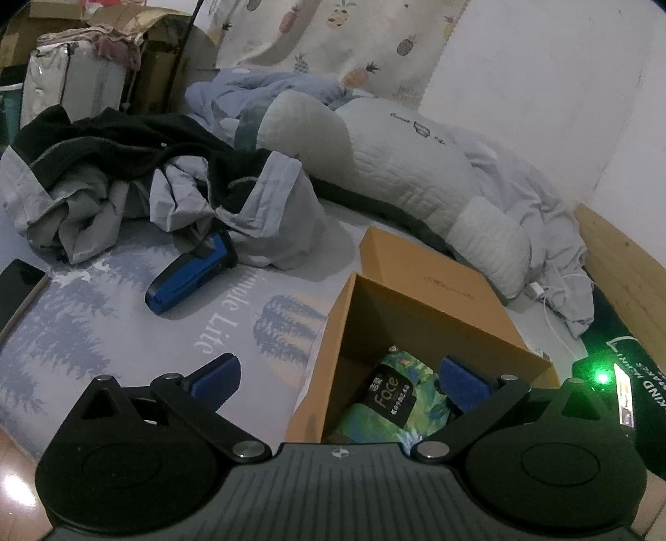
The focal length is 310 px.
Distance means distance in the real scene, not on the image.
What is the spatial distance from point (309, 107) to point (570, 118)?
1.430 metres

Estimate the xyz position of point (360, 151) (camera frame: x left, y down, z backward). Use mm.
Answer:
(-41, -298, -653)

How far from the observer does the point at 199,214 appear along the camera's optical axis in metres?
0.376

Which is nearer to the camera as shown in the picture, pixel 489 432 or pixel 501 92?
pixel 489 432

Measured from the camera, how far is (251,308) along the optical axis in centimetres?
36.8

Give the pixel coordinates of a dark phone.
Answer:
(18, 286)

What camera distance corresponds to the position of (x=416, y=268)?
53.9 centimetres

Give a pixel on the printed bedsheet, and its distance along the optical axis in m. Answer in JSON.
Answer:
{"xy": [104, 316], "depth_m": 0.263}

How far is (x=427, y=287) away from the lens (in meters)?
0.497

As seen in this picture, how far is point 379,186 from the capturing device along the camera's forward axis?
694mm

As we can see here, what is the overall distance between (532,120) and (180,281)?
62.80 inches

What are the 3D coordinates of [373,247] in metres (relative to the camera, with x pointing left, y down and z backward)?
(-0.055, -0.065, -0.545)

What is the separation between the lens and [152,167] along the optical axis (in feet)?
1.251

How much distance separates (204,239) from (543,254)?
100.7cm

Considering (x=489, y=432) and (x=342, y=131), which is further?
(x=342, y=131)

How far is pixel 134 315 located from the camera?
0.930ft

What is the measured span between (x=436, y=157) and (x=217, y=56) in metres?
1.254

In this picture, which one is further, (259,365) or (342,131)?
(342,131)

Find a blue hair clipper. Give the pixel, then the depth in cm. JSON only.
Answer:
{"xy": [192, 273], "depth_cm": 32.8}

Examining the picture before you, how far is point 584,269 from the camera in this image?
1.097 m
